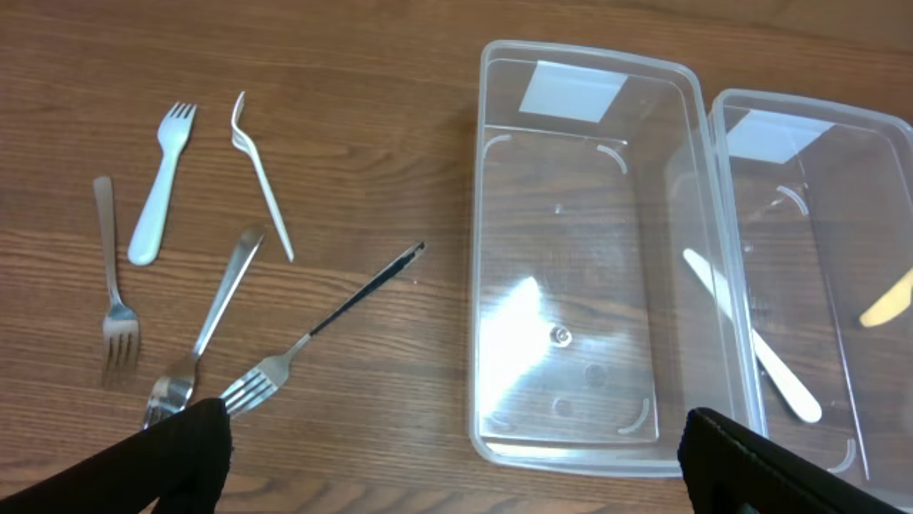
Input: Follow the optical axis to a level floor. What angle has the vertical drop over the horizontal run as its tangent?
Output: 68 deg
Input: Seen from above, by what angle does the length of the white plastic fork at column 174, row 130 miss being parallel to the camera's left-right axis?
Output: 89 deg
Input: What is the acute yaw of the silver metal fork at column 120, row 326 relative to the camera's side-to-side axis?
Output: 74 deg
